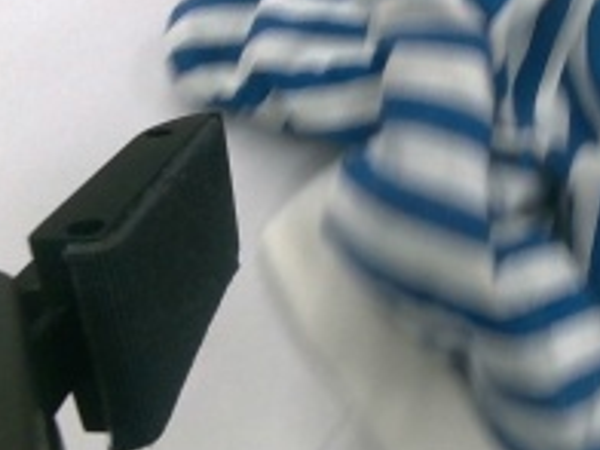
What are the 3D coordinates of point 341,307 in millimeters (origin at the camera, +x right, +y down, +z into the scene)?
(13, 25, 201)

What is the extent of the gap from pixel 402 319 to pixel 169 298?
117 millimetres

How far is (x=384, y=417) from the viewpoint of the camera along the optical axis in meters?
0.183

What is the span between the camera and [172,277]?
9.3 centimetres

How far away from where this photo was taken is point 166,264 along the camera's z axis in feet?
0.299

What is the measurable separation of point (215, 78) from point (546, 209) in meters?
0.124

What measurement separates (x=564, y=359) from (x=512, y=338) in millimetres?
14

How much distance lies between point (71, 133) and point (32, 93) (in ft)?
0.079

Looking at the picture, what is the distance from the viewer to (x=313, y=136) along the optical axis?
0.757ft

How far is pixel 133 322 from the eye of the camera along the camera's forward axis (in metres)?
0.083

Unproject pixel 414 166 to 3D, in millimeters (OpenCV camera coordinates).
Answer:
(29, -14, 164)

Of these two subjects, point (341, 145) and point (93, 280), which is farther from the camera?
point (341, 145)

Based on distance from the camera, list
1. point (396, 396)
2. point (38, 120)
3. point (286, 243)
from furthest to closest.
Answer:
1. point (38, 120)
2. point (286, 243)
3. point (396, 396)

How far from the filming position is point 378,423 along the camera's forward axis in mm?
183

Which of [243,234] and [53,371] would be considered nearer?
[53,371]

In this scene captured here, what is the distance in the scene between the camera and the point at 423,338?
0.194 metres

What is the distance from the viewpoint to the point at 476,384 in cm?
18.2

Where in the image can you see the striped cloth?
(503, 160)
